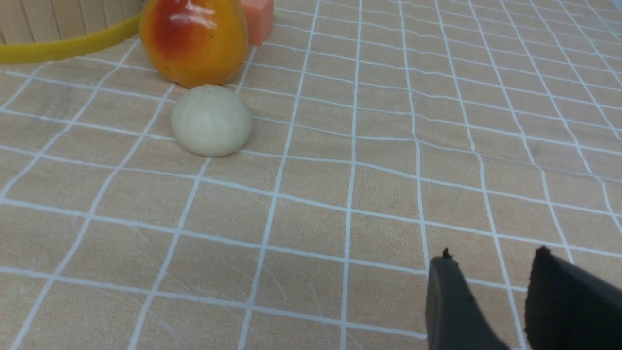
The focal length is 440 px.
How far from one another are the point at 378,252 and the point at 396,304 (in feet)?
0.113

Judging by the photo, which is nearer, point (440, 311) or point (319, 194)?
point (440, 311)

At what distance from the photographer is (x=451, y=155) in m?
0.338

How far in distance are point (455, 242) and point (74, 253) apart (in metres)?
0.218

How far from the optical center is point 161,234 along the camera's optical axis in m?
0.247

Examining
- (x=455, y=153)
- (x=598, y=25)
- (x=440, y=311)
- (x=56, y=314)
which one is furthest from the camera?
(x=598, y=25)

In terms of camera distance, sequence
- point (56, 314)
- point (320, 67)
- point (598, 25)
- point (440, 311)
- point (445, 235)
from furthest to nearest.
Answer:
point (598, 25) → point (320, 67) → point (445, 235) → point (56, 314) → point (440, 311)

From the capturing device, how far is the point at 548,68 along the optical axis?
0.473m

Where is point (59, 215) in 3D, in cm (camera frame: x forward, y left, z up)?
(24.5, 14.4, -1.8)

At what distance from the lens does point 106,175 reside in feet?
0.888

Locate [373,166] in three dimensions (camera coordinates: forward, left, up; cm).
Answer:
(31.6, -3.9, 1.2)

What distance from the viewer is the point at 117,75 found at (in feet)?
1.145

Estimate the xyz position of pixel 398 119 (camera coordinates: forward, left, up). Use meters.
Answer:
(0.363, -0.064, 0.052)

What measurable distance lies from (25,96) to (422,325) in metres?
0.307

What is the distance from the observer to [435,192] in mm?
307

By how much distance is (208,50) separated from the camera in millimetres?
318

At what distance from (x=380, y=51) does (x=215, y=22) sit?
188mm

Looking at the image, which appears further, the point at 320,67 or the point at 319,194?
the point at 320,67

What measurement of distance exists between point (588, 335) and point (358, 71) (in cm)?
35.2

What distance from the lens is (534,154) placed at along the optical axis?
1.169 feet

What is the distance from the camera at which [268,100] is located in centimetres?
35.6

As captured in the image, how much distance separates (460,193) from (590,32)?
0.417m

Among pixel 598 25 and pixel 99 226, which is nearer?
pixel 99 226
